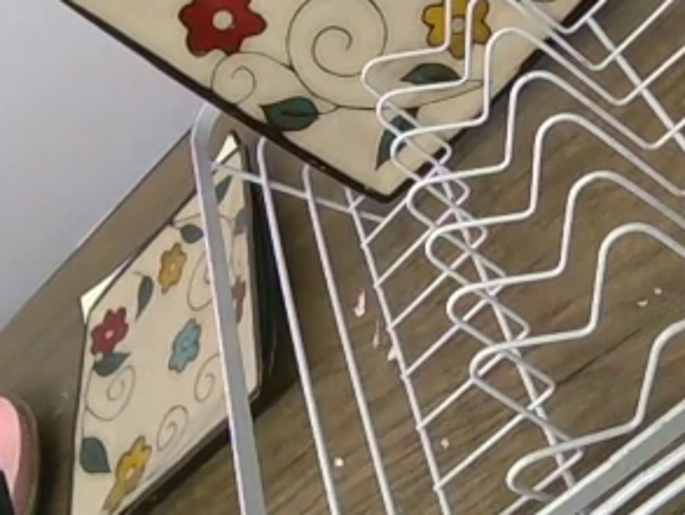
Q1. Which one is less deep in the scene, the surface at [616, 218] or the surface at [127, 62]? Return JSON.
A1. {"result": "surface at [616, 218]"}

Q2. Which lies at a shorter distance from the camera: the surface at [419, 396] or the surface at [597, 289]? Return JSON.
A2. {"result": "surface at [597, 289]"}

Q3. which of the surface at [445, 76] and the surface at [255, 305] does the camera see from farther away
Return JSON.
A3. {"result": "surface at [255, 305]"}

Q4. Can you tell how far the surface at [522, 448] is from the camera? Use millimetres. Return JSON.
A4. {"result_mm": 397}

